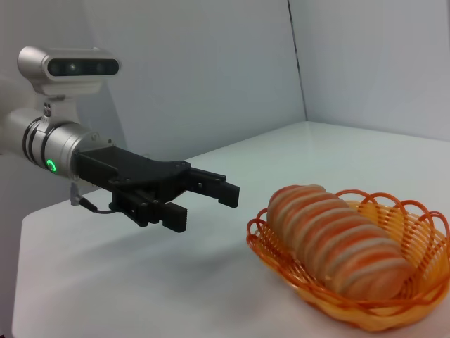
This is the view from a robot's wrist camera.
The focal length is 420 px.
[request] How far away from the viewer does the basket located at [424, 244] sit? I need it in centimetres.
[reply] I'd estimate 36.5 centimetres.
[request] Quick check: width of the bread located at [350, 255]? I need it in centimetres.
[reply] roughly 6.4 centimetres
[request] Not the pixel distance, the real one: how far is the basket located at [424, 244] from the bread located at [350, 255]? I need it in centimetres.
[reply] It comes to 8.7 centimetres.
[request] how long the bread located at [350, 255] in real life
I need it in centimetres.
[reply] Around 14.0 centimetres long.
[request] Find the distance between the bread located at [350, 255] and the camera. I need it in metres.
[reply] It's roughly 0.321 metres from the lens.
